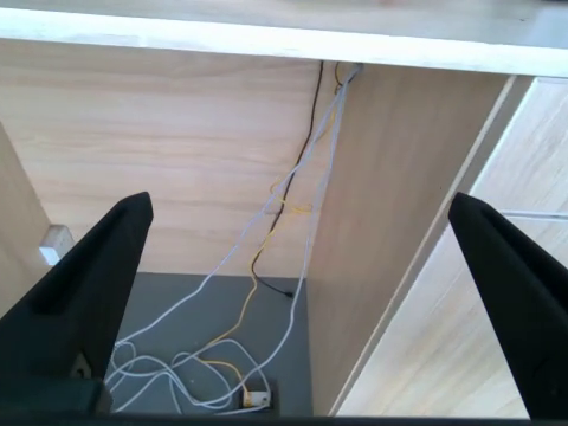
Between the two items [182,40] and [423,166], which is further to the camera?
[423,166]

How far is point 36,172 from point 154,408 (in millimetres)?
648

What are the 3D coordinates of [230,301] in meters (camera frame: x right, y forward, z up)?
(-0.160, 1.144, -0.261)

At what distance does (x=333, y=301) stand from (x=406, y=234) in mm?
404

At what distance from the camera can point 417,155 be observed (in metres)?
0.45

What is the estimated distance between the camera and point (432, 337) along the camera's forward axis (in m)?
0.54

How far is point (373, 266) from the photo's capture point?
58.4cm

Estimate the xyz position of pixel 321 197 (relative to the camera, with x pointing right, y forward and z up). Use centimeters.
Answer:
(8.9, 97.5, 3.6)

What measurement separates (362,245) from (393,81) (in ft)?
0.83

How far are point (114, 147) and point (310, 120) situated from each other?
0.44 metres

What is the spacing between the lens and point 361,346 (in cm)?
61.9

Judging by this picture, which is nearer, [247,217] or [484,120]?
[484,120]

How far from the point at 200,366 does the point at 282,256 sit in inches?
14.59

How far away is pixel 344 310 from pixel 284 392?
419 millimetres

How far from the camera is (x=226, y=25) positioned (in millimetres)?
268

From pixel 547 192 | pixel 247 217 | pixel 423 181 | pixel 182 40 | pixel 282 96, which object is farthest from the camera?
pixel 247 217

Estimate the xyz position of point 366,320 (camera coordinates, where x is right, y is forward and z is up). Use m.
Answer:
(0.125, 0.604, -0.166)

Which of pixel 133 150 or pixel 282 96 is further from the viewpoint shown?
pixel 133 150

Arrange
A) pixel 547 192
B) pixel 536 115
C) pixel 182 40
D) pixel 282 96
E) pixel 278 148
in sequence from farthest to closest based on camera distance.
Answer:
pixel 278 148 → pixel 282 96 → pixel 547 192 → pixel 536 115 → pixel 182 40

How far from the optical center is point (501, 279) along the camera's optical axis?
99 mm

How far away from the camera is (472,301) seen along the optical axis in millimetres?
481

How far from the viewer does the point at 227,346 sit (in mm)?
1068

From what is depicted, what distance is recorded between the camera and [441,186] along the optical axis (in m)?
0.39
